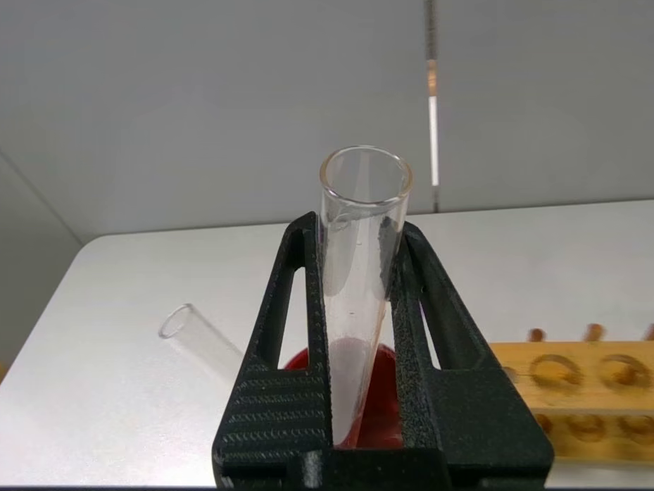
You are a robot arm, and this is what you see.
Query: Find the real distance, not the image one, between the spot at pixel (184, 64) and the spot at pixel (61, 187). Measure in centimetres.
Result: Approx. 21.7 centimetres.
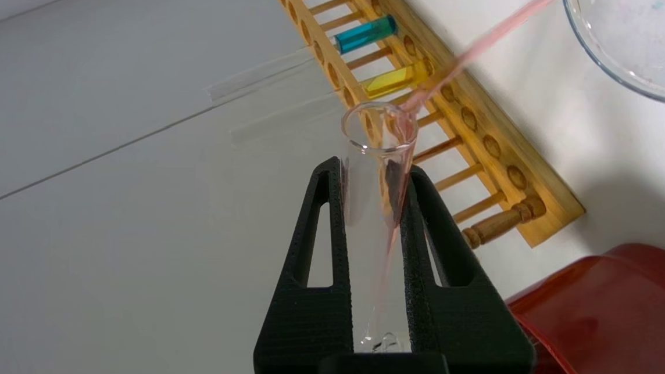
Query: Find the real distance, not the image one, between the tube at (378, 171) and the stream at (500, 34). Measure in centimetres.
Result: Approx. 18.5 centimetres.
